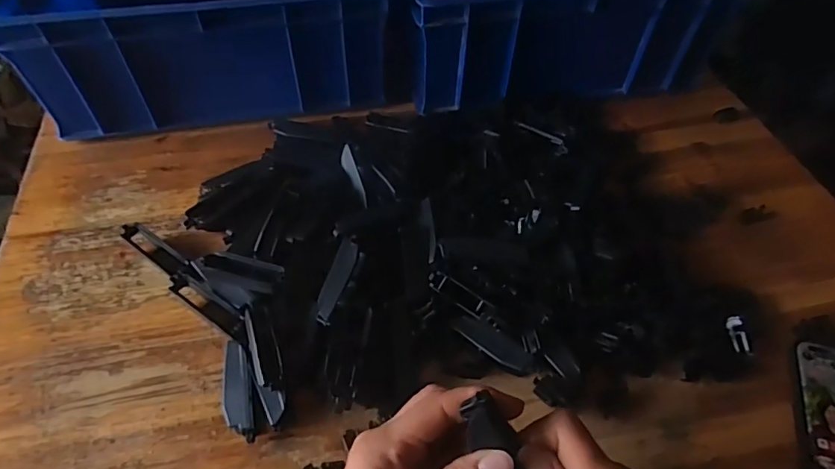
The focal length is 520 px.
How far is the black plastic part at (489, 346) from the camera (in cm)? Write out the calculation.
Endpoints: (454, 317), (534, 370)
True size ~ 7.0 cm
Apparent size = sqrt((534 - 454)**2 + (370 - 317)**2) = 96 px
Depth = focal length * true size / apparent size = 520 * 7.0 / 96 = 37.9 cm
